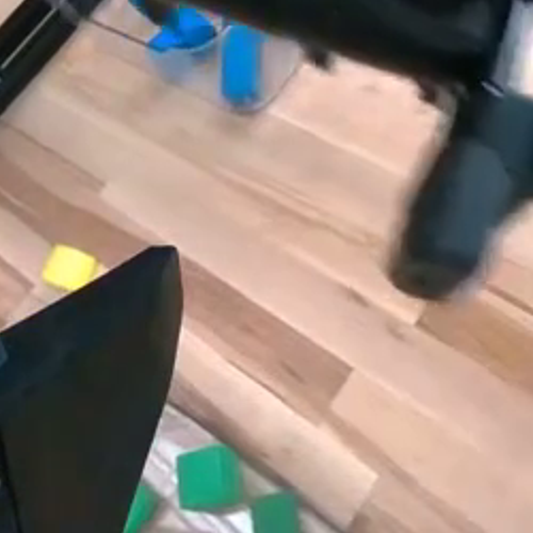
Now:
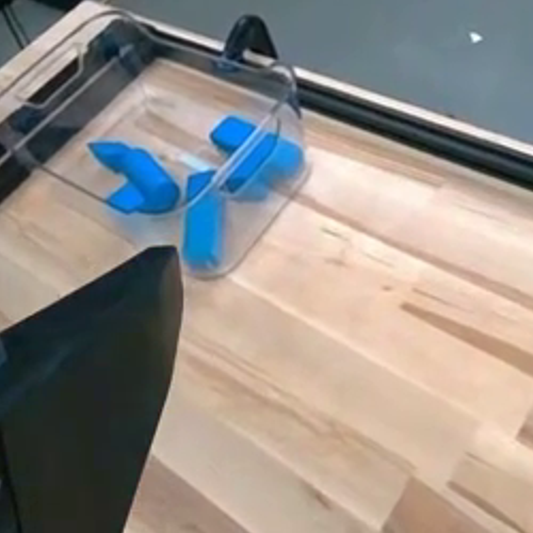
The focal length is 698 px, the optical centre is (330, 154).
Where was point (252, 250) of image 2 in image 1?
[288, 84]
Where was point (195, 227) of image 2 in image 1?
[232, 66]
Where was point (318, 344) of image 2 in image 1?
[354, 165]
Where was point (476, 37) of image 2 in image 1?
out of view
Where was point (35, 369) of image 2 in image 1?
on the gripper
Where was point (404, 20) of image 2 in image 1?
out of view
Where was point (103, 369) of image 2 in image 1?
on the gripper
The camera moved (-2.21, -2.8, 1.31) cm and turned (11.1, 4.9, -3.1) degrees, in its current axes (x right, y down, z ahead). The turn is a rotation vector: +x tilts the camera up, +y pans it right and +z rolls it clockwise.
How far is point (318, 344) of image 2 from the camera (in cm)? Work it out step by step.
Same point in image 1: (354, 165)
Lens distortion: small
Corrected for the turn = (354, 165) rotated by (-11.1, -4.9, 3.1) degrees = (290, 302)
Parallax in y = 302 - 344 = -42 px
Pixels from centre = 302 - 154 = 148 px
Depth = (focal length * move down - pixels from centre * move ahead) / parallax = (698 * (-2.8) - 148 * 1.31) / (-42) = (-1954.4 - 193.88) / (-42) = -2148.28 / (-42) = 51.1 cm
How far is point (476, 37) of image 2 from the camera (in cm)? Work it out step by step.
Same point in image 1: out of view, so can't triangulate
Estimated depth ~ 204.7 cm
